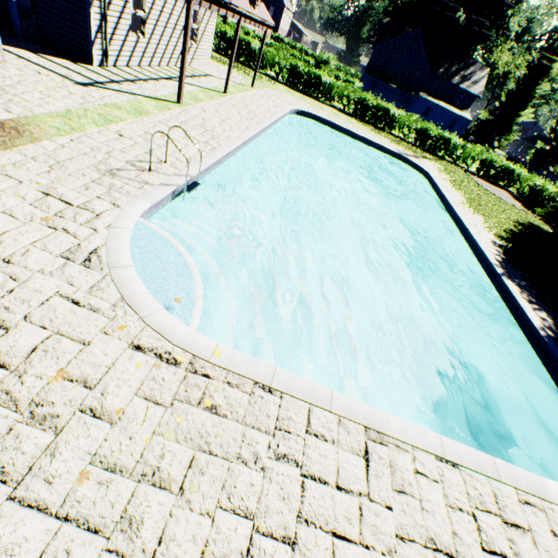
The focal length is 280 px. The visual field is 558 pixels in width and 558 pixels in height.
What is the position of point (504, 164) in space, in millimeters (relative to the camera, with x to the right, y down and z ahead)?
(19993, -10171, 24750)

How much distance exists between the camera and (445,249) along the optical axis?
42.2 ft

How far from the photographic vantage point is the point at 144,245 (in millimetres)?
4719

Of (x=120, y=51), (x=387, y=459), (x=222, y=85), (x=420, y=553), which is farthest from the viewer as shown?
(x=222, y=85)

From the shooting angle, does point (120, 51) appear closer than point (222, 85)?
Yes

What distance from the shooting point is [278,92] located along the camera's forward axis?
66.1ft

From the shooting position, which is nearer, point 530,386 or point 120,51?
point 530,386

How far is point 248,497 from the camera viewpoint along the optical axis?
8.80 ft

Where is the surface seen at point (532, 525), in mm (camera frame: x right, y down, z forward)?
(3153, 3066, 3473)

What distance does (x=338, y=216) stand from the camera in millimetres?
14656

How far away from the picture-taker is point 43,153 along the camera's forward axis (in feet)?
17.7

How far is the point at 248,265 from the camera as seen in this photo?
23.6 feet

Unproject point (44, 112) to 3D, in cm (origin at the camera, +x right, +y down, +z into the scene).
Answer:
(-549, -389, 654)

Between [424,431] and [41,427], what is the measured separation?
4428 millimetres

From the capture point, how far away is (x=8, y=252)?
144 inches

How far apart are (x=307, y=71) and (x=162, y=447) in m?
28.9

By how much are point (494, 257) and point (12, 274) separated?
13401 mm

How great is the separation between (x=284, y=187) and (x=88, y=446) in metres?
14.1

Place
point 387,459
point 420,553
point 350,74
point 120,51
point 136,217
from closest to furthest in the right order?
point 420,553, point 387,459, point 136,217, point 120,51, point 350,74

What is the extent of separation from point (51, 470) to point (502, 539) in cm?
480

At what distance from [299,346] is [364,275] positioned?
5.88 metres

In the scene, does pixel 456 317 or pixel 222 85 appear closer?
pixel 456 317

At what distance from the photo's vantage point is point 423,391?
725 cm
